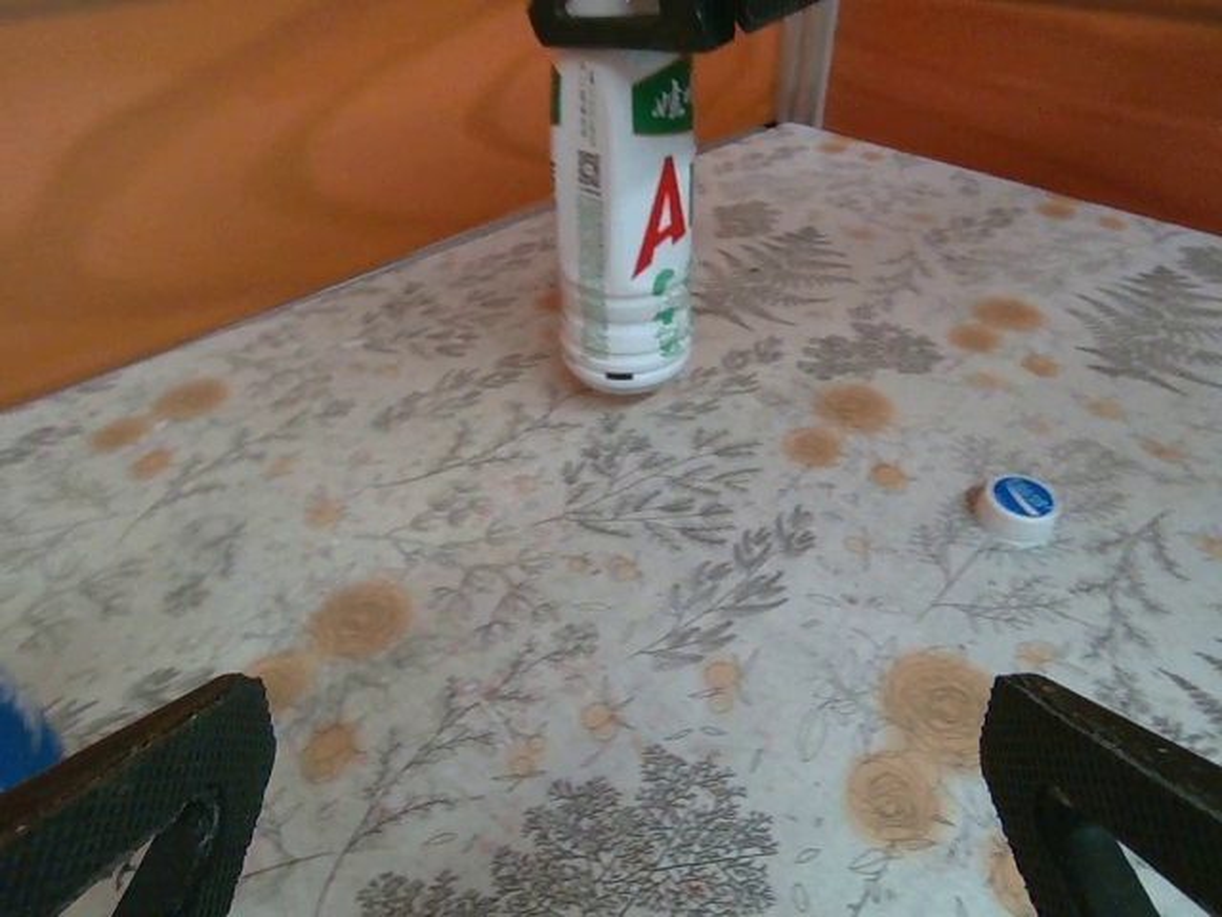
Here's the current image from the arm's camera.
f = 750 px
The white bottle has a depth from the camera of twenty-seven centimetres.
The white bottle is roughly six centimetres across.
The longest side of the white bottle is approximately fifteen centimetres.
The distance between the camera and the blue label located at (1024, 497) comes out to thirty-one centimetres.
